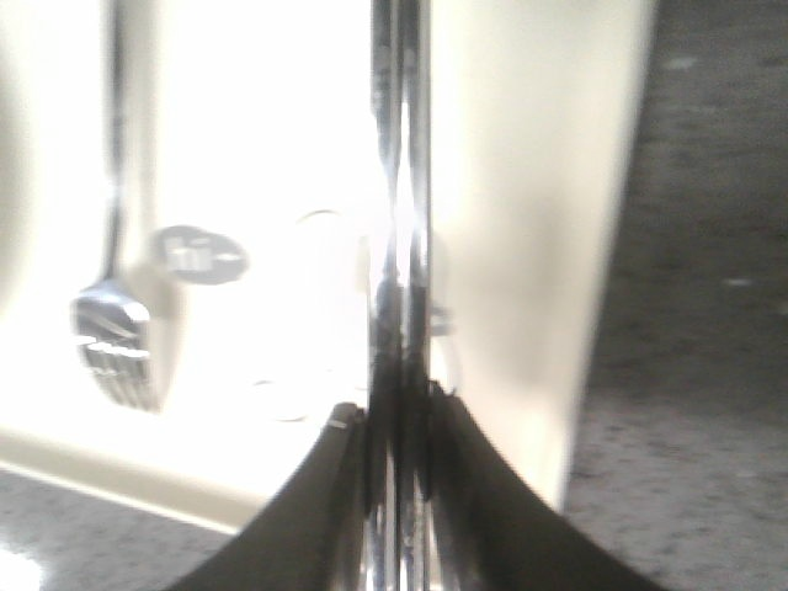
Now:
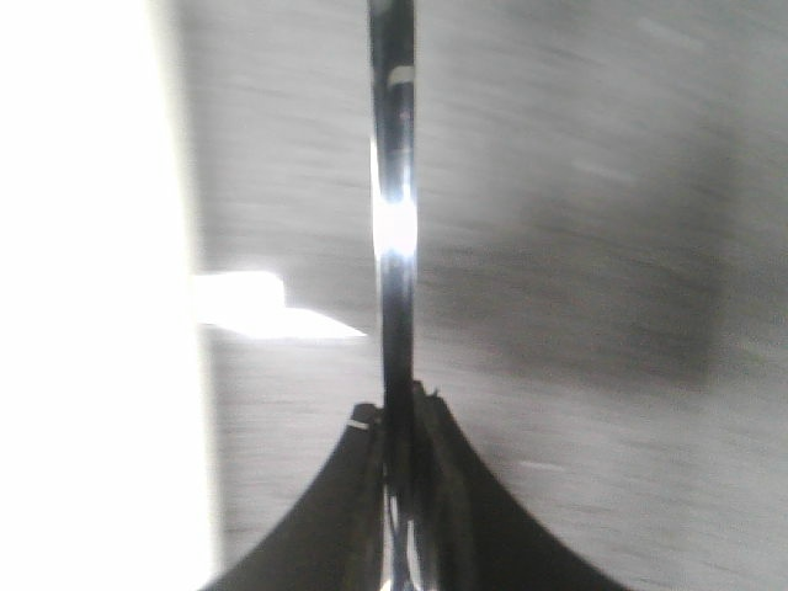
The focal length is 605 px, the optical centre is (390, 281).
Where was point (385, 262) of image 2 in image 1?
moved
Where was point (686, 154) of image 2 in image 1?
out of view
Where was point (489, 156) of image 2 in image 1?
out of view
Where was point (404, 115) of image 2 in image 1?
moved
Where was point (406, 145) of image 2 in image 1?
moved
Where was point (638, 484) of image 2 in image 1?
out of view
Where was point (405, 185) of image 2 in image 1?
moved
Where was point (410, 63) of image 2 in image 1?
moved
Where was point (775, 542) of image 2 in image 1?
out of view
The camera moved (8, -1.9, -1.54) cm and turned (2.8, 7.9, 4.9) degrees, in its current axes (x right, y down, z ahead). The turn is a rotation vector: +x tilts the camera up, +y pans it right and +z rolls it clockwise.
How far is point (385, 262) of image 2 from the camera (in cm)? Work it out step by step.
Same point in image 1: it moved, so can't triangulate
Depth by eye ≈ 9.4 cm
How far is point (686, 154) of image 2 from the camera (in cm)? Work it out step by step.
Same point in image 1: out of view, so can't triangulate
Depth by eye ≈ 16.2 cm
